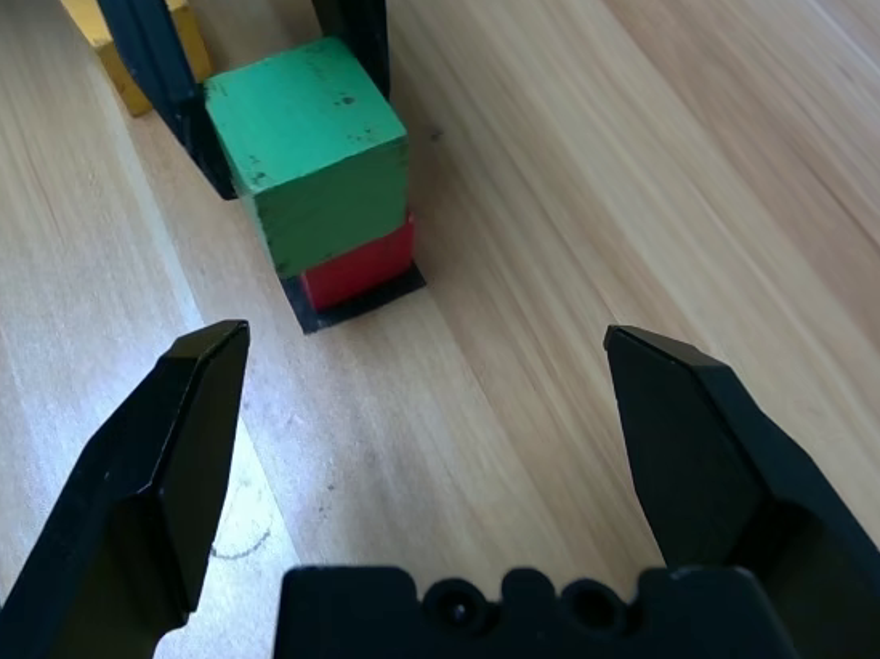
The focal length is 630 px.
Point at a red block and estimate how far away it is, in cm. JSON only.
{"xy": [348, 274], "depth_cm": 22.1}
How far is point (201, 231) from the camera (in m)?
0.248
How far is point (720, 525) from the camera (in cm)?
8.8
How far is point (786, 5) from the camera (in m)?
0.295
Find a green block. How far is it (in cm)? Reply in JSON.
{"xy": [313, 138], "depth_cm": 15.8}
